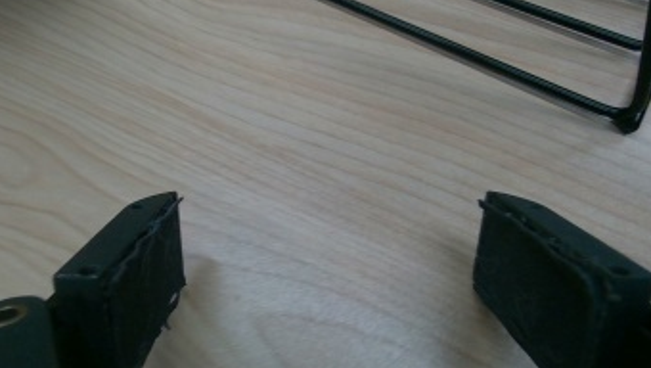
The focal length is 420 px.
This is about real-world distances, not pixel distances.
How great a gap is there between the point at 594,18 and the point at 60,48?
0.640ft

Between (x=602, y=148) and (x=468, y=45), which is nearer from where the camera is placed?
(x=602, y=148)

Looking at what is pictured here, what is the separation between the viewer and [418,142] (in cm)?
13.0

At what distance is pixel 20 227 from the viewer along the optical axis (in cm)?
11.1

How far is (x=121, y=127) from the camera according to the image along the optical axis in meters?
0.129

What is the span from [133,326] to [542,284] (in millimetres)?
70

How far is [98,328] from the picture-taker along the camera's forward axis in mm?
60

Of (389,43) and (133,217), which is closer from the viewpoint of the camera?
(133,217)

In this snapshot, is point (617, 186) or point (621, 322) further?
point (617, 186)

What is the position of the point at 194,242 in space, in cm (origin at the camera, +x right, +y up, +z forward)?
(-3.6, -1.6, 11.1)

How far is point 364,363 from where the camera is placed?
0.322 feet

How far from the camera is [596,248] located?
0.227 ft

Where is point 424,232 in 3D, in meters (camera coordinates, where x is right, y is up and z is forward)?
(0.027, -0.013, 0.115)

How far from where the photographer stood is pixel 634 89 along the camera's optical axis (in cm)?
14.2

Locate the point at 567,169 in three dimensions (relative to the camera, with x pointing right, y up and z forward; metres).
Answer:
(0.070, 0.004, 0.126)

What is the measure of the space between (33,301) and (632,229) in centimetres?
13.9

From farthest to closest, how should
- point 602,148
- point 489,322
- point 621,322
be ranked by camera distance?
1. point 602,148
2. point 489,322
3. point 621,322

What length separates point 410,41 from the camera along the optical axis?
15.1 cm

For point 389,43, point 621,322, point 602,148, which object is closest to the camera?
point 621,322

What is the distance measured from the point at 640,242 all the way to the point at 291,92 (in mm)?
107

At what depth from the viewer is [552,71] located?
0.476ft

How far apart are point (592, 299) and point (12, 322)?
8.4cm

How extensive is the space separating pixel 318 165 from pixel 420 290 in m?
0.045
